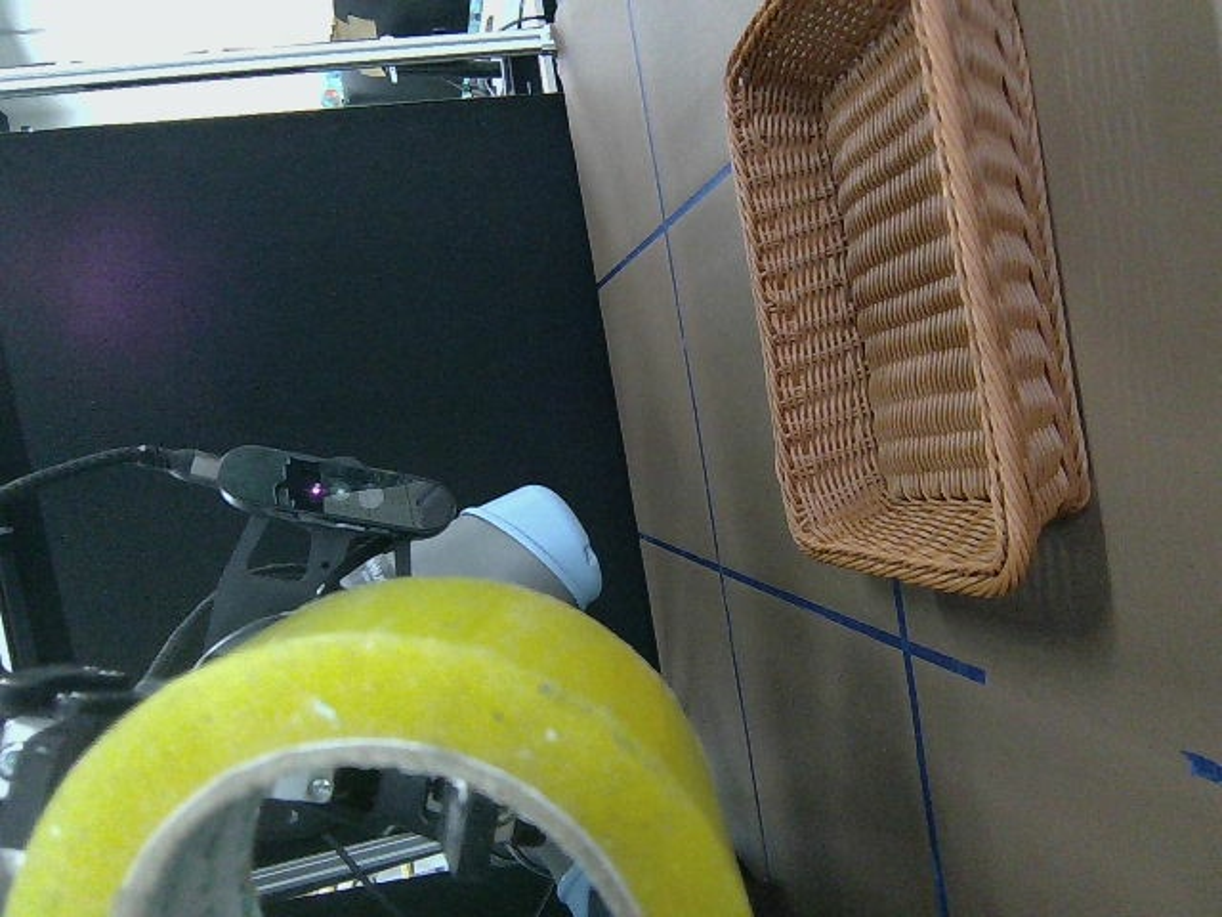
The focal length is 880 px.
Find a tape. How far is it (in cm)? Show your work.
Pixel: (489, 686)
Edge pixels: (94, 747), (699, 747)
Apparent span = 699 - 94 = 605 px
Real span ≈ 8.6 cm
Depth = focal length · real span / apparent span = 880 · 8.6 / 605 = 12.5 cm
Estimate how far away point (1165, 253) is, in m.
0.364
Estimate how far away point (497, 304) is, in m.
1.401
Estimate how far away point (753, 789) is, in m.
1.063
